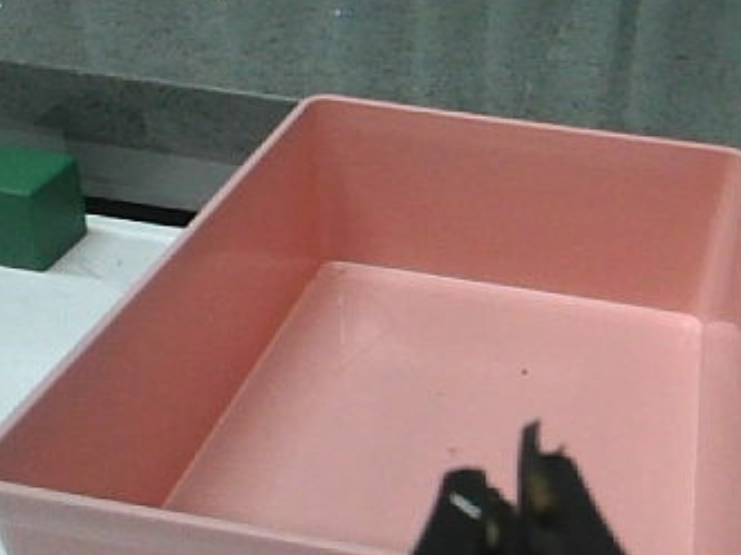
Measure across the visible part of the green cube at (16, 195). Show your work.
True size ≈ 6.7 cm
Opposite edges: (16, 148), (16, 267)
Apparent size = 267 - 148 = 119 px
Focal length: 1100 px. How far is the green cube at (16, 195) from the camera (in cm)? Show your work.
Distance from the camera = focal length · true size / apparent size = 1100 · 6.7 / 119 = 61.9 cm
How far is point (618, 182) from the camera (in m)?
0.573
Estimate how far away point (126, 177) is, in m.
0.656
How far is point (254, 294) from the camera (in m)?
0.524
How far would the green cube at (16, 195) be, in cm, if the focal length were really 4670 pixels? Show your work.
Distance from the camera = focal length · true size / apparent size = 4670 · 6.7 / 119 = 262.9 cm
